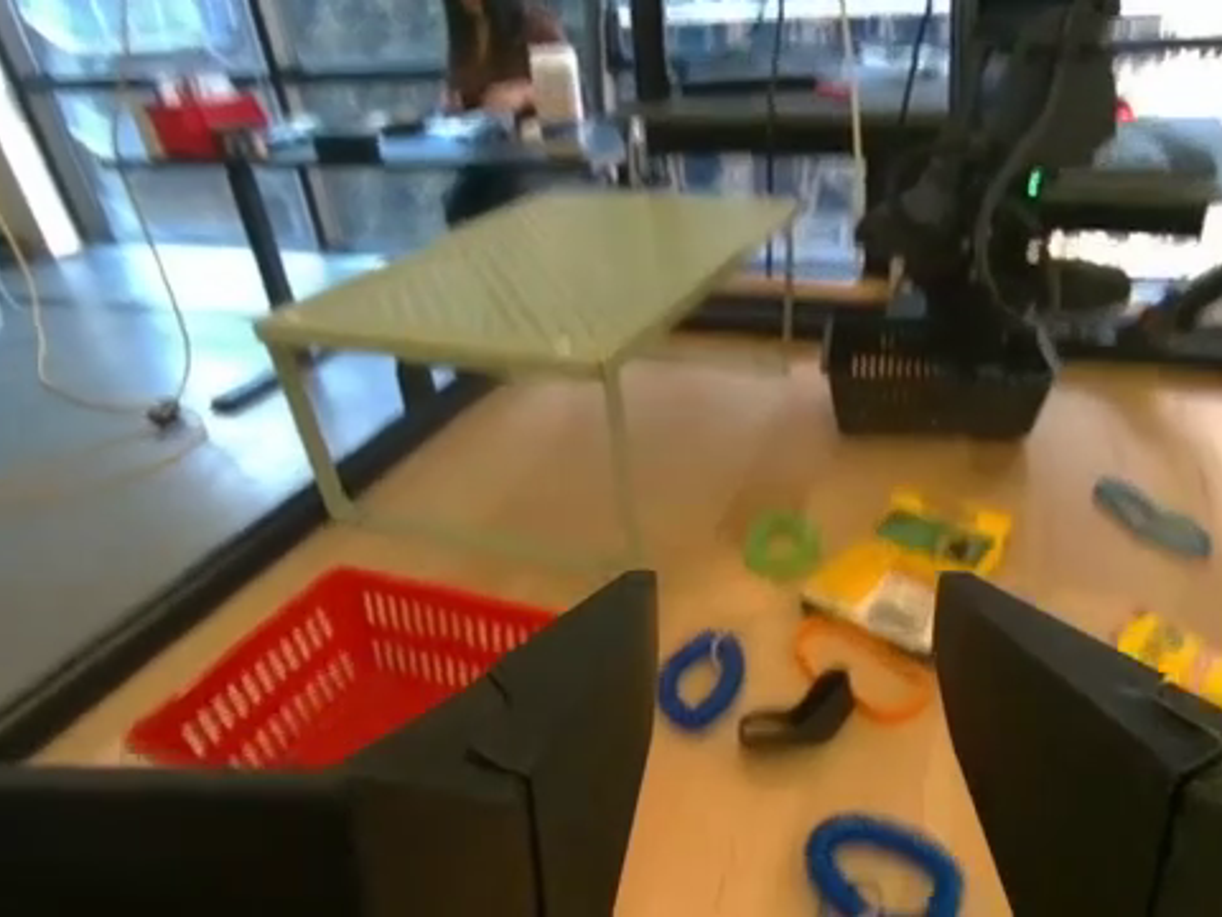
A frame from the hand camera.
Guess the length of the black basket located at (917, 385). The longest side of the black basket located at (917, 385) is approximately 0.144 m.
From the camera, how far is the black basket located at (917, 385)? Relative to the camera, the black basket located at (917, 385) sits at a depth of 0.543 m.
